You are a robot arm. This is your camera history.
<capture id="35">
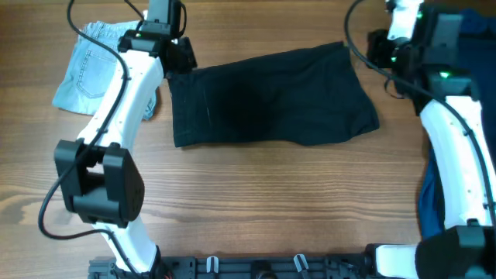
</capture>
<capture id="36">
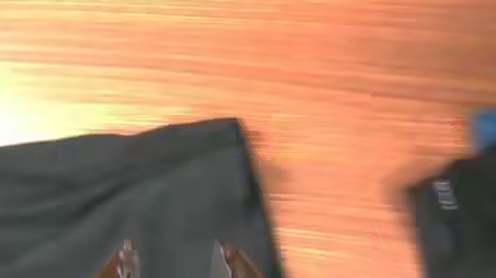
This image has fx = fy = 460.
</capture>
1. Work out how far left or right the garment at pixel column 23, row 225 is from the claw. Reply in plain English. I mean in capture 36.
I'd say 132 mm left.
